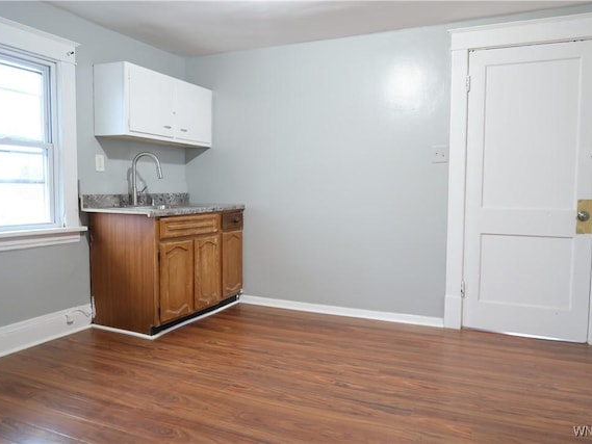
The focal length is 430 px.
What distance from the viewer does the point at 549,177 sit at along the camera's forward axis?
2.91 m

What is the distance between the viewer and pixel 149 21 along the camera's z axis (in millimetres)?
3142

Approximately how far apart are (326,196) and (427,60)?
127cm

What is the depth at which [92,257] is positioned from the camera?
10.5 feet

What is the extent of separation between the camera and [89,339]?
2962 mm

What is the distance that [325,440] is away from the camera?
5.81 feet

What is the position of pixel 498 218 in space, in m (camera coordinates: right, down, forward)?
(1.44, -0.02, 3.05)

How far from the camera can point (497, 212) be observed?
305cm

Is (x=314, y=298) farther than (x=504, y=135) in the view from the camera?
Yes

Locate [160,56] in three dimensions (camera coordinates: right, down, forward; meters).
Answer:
(-1.18, -1.45, 3.81)

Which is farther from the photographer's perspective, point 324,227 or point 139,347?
point 324,227

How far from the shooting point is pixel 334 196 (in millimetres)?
3550

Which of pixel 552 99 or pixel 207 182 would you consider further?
pixel 207 182

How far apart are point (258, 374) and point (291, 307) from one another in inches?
53.9

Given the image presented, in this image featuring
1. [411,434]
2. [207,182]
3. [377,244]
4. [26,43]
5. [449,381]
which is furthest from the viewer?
[207,182]

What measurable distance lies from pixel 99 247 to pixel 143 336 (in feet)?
2.38

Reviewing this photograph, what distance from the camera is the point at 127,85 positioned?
10.2 feet

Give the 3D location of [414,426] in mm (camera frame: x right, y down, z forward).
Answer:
(512, 884, 1866)

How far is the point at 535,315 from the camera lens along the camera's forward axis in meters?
3.00

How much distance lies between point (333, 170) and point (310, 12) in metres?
1.18

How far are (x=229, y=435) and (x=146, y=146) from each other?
2607mm

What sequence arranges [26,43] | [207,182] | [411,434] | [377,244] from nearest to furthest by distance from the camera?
1. [411,434]
2. [26,43]
3. [377,244]
4. [207,182]

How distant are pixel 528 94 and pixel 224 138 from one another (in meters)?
2.47
